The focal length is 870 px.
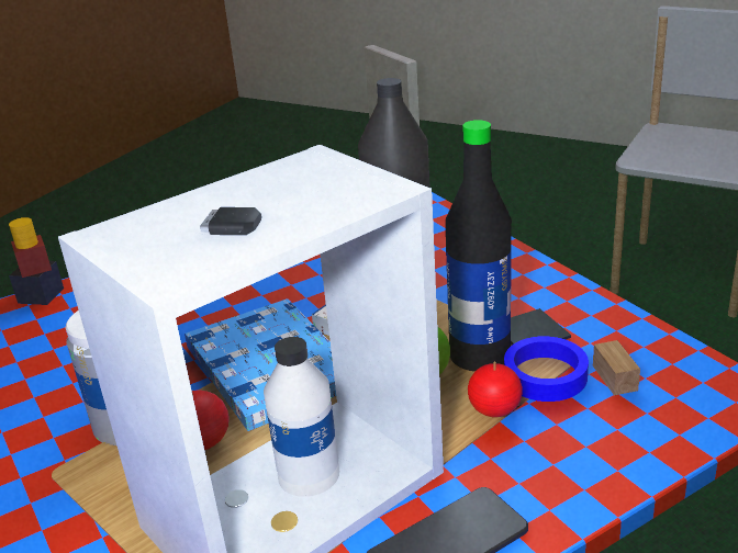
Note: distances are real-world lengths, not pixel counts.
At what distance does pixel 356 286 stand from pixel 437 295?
0.361 meters

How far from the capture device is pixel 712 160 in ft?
8.643

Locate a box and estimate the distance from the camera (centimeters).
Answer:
[252,354], 108.6 centimeters

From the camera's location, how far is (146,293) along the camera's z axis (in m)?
0.628

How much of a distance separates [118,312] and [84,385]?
31.5 centimetres

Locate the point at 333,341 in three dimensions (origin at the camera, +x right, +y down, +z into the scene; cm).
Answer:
(-3.9, 7.1, 95.7)

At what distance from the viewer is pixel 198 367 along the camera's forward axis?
3.659 feet

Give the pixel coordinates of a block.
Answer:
[616,368]

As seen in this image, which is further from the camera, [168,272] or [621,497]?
[621,497]

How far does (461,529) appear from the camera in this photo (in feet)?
2.725

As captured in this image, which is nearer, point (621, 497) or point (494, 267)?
point (621, 497)

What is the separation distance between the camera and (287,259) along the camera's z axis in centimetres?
67.3

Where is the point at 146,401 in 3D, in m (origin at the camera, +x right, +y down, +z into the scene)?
(-0.175, 0.098, 0.702)

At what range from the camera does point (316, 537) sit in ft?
2.715

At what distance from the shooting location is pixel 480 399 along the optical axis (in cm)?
95.4

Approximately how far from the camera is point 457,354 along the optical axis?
1.062m

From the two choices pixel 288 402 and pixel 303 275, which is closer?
pixel 288 402

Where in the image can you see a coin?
[236, 498]

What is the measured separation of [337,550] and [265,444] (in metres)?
0.163

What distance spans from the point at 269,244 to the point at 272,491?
1.040 feet
